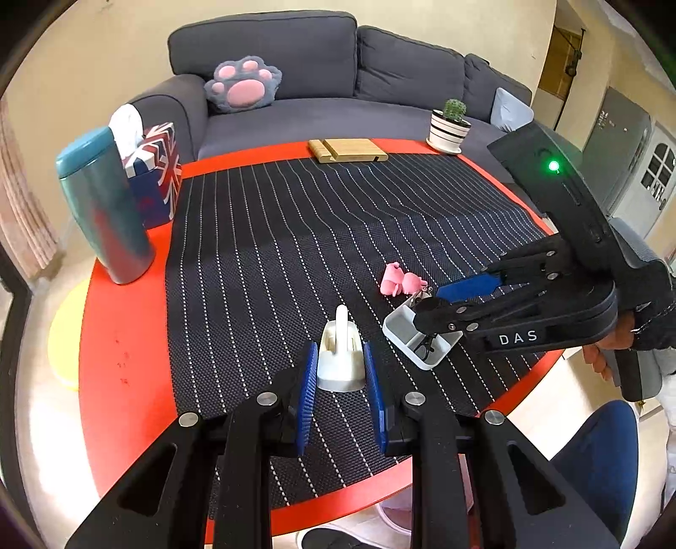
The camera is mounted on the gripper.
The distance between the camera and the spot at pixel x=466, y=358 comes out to 204 mm.
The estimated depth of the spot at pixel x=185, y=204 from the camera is 297 mm.
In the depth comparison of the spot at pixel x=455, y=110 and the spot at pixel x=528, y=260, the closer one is the spot at pixel x=528, y=260.
